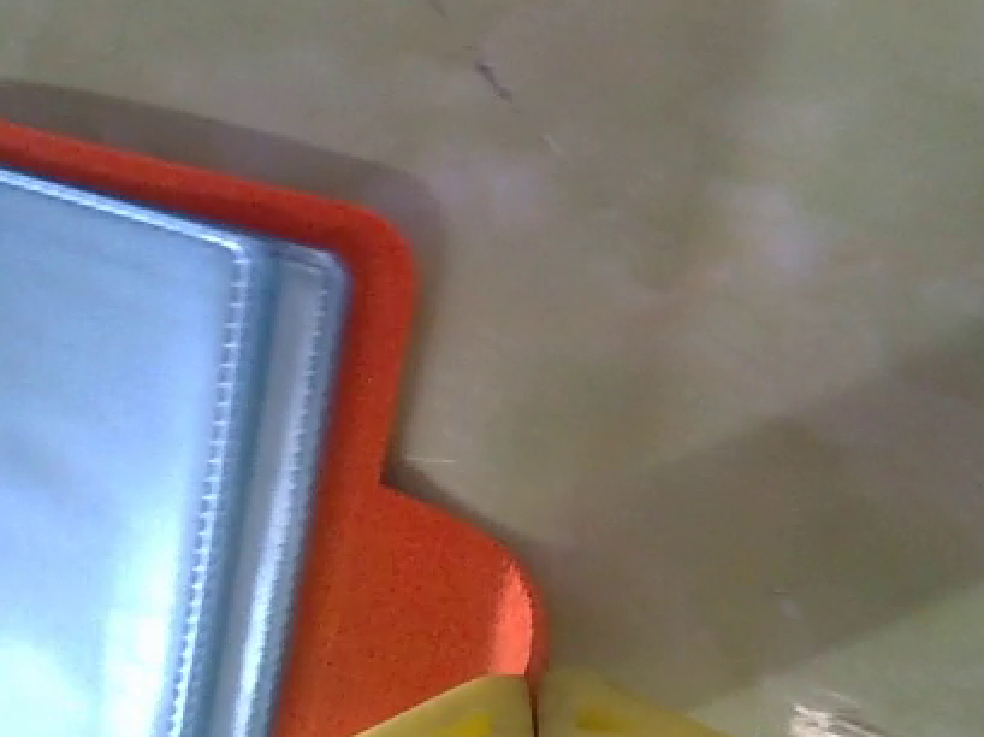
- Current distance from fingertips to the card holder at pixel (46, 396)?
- Approx. 0.066 m
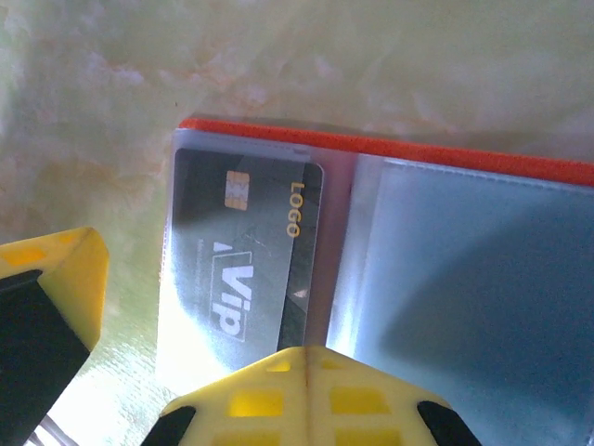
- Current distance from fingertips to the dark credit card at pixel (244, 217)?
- Approx. 0.047 m
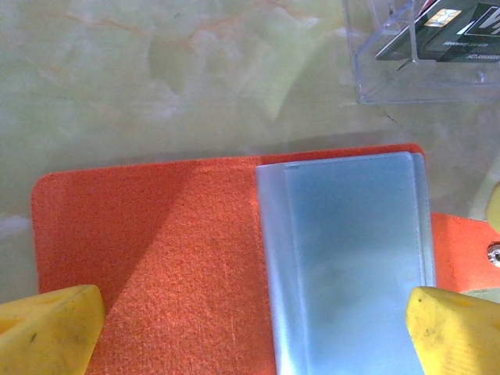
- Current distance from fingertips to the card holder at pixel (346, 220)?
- Approx. 0.044 m
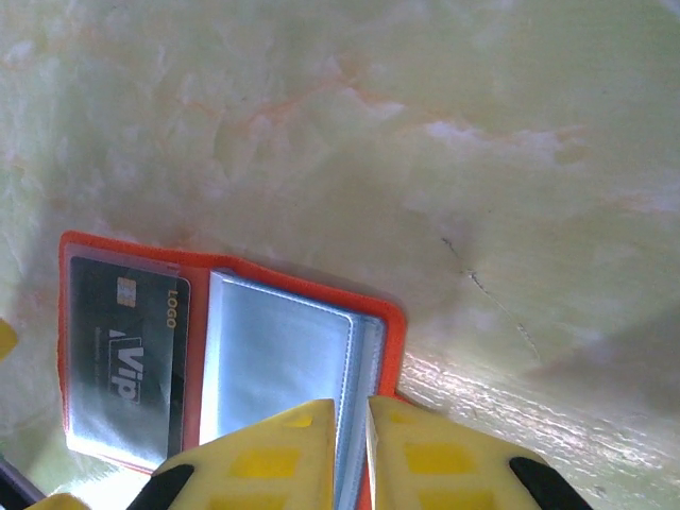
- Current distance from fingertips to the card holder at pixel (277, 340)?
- Approx. 0.055 m
